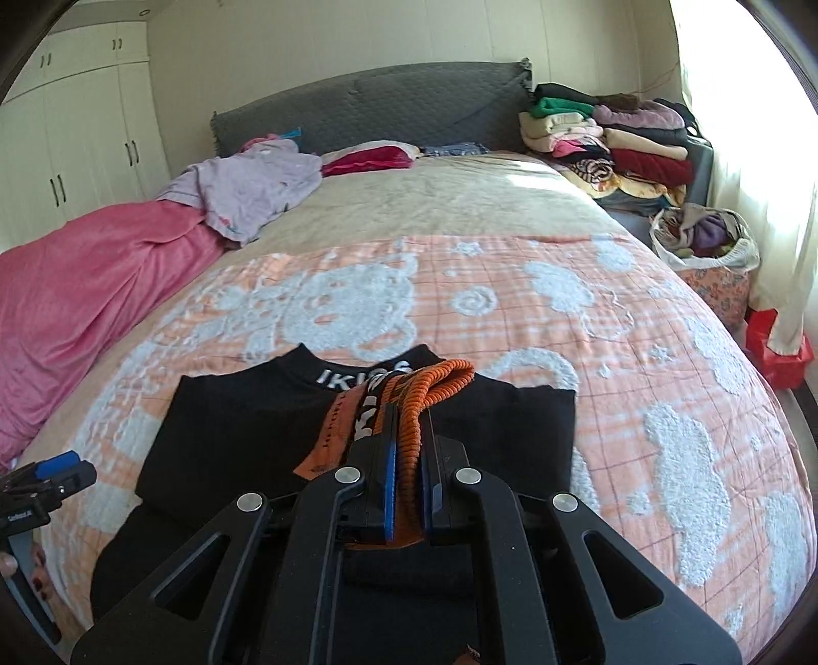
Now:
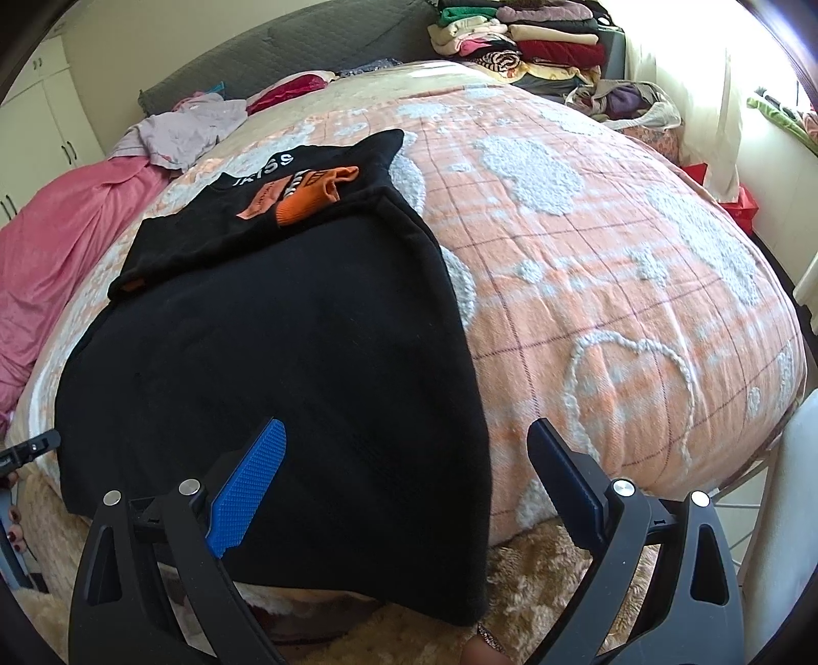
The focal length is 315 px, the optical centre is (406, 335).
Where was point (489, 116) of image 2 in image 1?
[642, 333]
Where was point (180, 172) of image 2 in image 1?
[238, 245]
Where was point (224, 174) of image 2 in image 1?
[302, 348]
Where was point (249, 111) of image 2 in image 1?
[324, 173]
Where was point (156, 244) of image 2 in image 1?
[206, 463]
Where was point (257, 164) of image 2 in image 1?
[344, 323]
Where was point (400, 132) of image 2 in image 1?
[573, 395]
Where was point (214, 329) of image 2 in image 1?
out of view
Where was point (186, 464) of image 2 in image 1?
out of view
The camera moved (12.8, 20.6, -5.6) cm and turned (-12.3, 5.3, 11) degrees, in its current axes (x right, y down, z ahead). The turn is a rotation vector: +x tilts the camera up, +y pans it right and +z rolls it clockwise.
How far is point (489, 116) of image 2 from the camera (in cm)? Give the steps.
Same point in image 1: (642, 333)
Lens distortion: too large to triangulate
Depth by eye ≈ 37.7 cm
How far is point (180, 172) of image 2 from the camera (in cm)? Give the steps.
Same point in image 1: (238, 245)
Lens distortion: too large to triangulate
Depth by eye ≈ 66.8 cm
